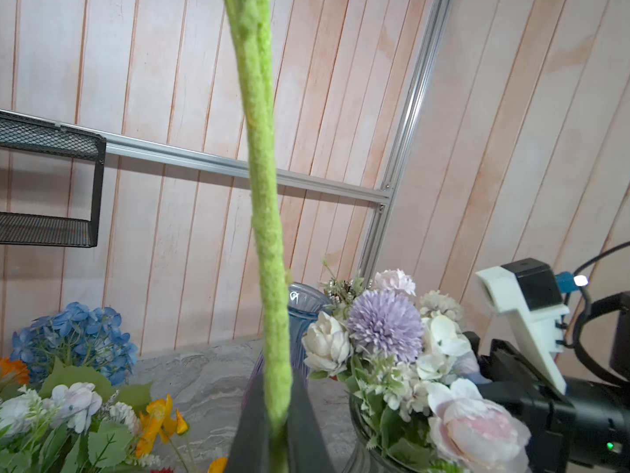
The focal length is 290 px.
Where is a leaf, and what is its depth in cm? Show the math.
Location: (111, 438)
Endpoints: (88, 438), (127, 451)
Span in the image = √((127 - 88)² + (451 - 438)²) = 41 px
Physical span ≈ 4.5 cm
Depth = focal length · physical span / span in the image = 290 · 4.5 / 41 = 31.8 cm
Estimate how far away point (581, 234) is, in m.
0.56
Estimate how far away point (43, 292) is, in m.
0.49
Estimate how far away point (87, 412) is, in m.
0.35
